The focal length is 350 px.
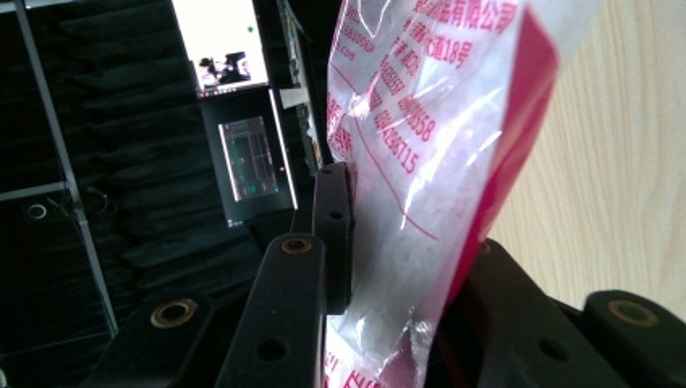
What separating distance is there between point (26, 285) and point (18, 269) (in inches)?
5.98

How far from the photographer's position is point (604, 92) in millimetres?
228

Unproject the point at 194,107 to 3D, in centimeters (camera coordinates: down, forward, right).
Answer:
(-69.7, 280.4, -118.5)

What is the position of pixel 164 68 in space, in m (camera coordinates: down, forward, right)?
(-0.991, 2.748, -1.407)

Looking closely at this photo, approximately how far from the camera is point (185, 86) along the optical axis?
2789 mm

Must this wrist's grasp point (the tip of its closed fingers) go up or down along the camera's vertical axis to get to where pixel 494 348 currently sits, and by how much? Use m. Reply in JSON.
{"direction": "down", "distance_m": 0.017}

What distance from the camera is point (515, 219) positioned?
360 millimetres

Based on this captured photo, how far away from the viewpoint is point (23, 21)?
8.849 feet

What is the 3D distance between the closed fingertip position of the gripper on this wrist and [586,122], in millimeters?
218

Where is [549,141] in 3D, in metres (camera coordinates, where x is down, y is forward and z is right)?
(-0.044, 0.287, 0.170)

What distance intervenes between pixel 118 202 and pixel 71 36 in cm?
134.8

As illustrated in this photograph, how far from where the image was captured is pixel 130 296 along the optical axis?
302.6 cm

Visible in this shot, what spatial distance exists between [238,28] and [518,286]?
217.6 centimetres

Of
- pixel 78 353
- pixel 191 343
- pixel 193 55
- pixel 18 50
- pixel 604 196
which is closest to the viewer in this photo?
pixel 191 343

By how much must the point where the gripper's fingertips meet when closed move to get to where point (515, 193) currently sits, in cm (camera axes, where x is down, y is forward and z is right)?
(-0.9, 23.7, 16.3)

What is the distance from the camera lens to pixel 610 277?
25.6 centimetres

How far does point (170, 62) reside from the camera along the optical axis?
9.022ft

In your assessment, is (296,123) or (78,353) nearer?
(296,123)

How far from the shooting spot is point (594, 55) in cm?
22.9

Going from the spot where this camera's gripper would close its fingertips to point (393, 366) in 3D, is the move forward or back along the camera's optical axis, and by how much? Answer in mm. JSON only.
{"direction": "back", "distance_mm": 37}

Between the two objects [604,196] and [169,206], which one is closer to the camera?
[604,196]

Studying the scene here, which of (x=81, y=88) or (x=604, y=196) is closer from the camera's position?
(x=604, y=196)

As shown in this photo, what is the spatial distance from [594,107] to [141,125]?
3177 mm

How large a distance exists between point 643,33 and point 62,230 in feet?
12.106

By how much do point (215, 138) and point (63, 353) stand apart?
2594 millimetres

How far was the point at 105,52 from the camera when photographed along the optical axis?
275.0cm

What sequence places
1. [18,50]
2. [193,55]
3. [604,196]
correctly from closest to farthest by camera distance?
1. [604,196]
2. [193,55]
3. [18,50]
